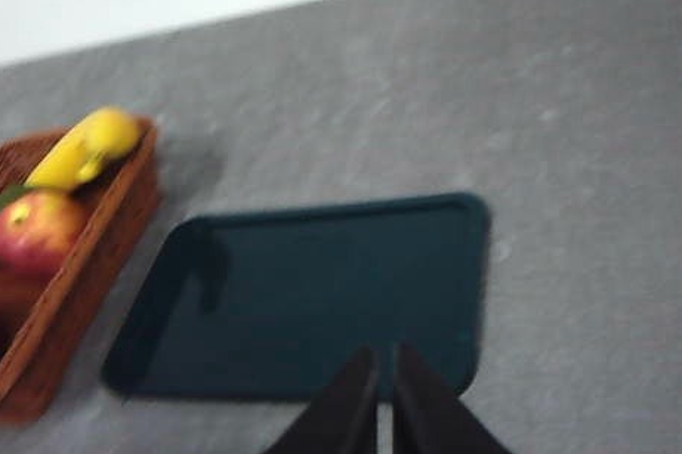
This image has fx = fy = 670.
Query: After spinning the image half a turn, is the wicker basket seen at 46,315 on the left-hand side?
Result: No.
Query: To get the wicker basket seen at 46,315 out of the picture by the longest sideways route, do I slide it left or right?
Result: Right.
